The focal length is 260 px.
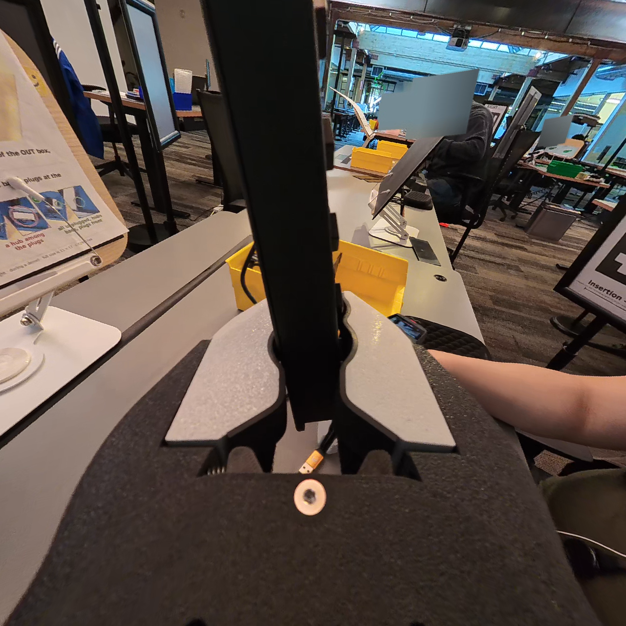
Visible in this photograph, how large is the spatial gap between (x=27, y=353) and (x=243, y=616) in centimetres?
47.1

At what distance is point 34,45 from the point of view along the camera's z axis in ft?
1.832

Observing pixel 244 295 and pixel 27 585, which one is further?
pixel 244 295

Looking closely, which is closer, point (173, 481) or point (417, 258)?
point (173, 481)

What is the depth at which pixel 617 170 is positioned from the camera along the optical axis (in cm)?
431.0

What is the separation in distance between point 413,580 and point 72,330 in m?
0.510

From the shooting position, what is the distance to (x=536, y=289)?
7.718 feet

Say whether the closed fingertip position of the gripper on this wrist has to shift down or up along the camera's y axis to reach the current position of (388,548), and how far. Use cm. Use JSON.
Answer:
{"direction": "down", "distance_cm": 4.7}

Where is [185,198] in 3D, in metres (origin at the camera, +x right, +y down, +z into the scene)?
(-1.363, -1.217, 2.798)

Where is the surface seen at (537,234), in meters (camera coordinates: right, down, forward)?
(3.073, -1.069, 3.595)

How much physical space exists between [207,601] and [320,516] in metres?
0.020

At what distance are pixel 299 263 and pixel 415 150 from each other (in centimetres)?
103.6

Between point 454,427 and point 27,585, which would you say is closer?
point 454,427

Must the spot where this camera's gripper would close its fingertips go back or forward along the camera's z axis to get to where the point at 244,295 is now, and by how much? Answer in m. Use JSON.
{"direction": "forward", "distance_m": 0.313}

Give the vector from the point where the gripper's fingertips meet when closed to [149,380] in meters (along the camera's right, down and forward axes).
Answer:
(-0.218, 0.098, 0.208)

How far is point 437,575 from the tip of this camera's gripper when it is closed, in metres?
0.116

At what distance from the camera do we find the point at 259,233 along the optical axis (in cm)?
6.8

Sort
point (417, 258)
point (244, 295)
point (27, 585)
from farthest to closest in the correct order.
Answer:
point (417, 258) → point (244, 295) → point (27, 585)

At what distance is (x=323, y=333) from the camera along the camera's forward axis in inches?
3.34

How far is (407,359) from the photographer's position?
0.087 m

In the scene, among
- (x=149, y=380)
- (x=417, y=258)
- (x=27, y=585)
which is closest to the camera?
(x=27, y=585)

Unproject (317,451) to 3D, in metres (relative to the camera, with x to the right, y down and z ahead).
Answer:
(0.005, 0.161, 0.306)

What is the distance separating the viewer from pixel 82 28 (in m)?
3.704

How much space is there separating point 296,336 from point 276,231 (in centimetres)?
3.4

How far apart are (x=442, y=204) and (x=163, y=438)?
231.3cm

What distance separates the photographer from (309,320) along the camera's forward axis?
0.082m

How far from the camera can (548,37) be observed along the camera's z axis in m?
4.566
